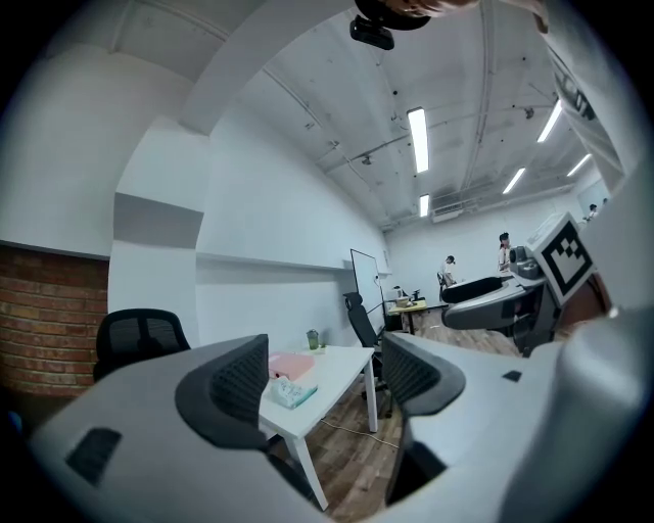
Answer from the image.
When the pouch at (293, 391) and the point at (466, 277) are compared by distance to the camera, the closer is the pouch at (293, 391).
